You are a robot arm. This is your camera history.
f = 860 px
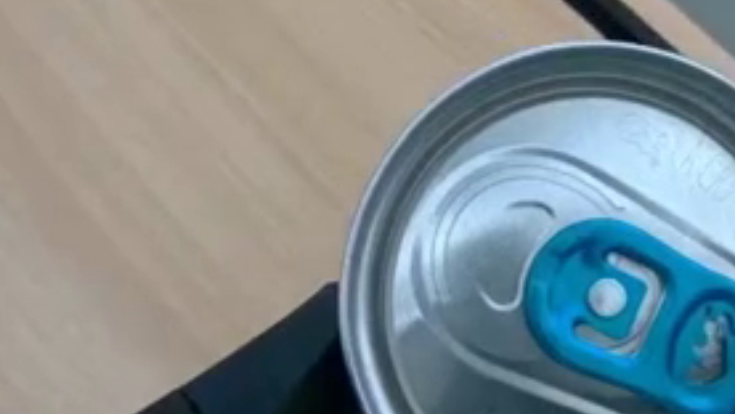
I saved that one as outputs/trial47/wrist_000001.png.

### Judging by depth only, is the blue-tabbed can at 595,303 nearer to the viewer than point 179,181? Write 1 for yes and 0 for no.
1

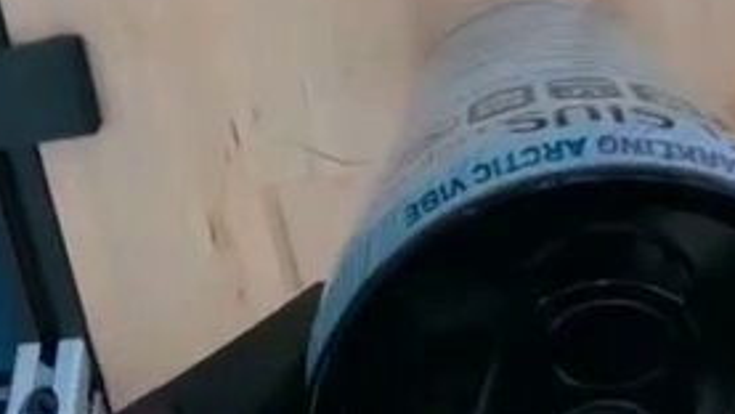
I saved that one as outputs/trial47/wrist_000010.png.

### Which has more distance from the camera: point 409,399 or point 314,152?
point 314,152

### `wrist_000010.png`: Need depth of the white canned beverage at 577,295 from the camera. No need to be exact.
8 centimeters

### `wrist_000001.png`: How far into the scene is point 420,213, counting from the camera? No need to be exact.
9 centimeters

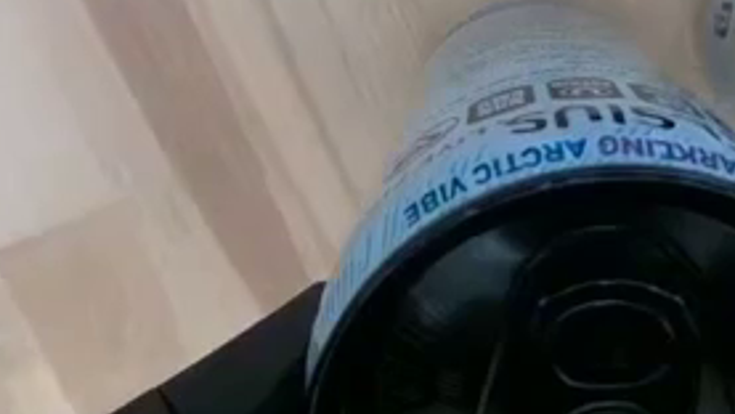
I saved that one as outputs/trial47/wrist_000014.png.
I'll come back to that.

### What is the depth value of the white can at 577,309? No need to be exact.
8 centimeters

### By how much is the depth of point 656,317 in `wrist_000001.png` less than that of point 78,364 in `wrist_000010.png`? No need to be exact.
17 centimeters

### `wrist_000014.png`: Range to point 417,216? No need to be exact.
8 centimeters

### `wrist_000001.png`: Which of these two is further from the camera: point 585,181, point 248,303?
point 248,303

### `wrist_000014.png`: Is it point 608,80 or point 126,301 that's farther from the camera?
point 126,301

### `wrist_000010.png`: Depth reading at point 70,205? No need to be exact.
24 centimeters

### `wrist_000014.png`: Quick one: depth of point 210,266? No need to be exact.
29 centimeters

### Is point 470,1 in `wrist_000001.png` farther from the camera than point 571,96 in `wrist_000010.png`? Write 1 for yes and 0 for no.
1

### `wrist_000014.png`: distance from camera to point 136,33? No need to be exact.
27 centimeters

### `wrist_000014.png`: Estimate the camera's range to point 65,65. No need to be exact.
28 centimeters

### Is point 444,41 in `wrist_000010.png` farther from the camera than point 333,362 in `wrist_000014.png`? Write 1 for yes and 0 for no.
1

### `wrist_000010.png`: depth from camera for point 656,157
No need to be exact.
7 centimeters

